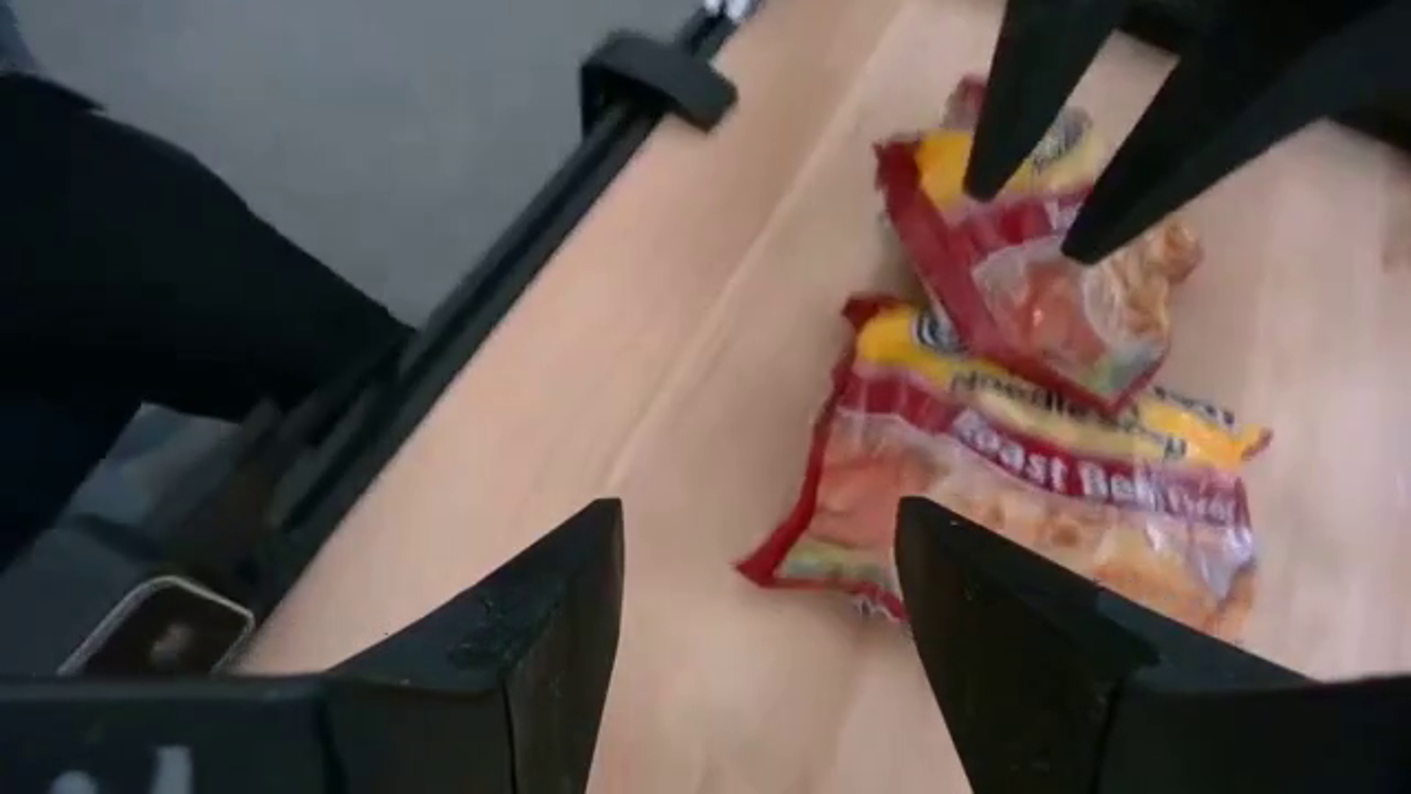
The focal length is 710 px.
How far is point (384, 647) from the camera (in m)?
0.062
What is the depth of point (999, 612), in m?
0.077
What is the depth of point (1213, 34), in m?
0.162
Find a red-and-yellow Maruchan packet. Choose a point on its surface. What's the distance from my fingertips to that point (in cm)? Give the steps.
Where the fingertips would meet: at (769, 522), depth ≈ 10.9 cm
Red-and-yellow Maruchan packet: at (1114, 497), depth ≈ 18.7 cm
Forward = object depth − fingertip depth = 18.7 − 10.9 = 7.8 cm
Right of the fingertips ≈ 9.9 cm
Down from the fingertips ≈ 0.7 cm
Distance = √(forward² + right² + down²) = √(7.8² + 9.9² + 0.7²) = 12.6 cm
